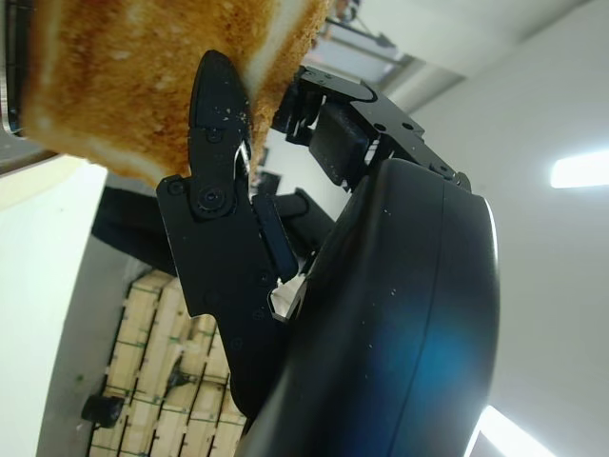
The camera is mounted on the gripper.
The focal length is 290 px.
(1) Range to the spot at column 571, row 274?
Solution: The depth is 1.70 metres.
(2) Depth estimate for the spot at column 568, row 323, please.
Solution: Approximately 1.64 metres.
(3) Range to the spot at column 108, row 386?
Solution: Roughly 3.20 metres from the viewpoint.
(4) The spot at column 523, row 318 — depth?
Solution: It's roughly 1.91 metres from the lens.
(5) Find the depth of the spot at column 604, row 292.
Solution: The depth is 1.50 metres.
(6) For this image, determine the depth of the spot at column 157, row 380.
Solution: The depth is 3.28 metres.
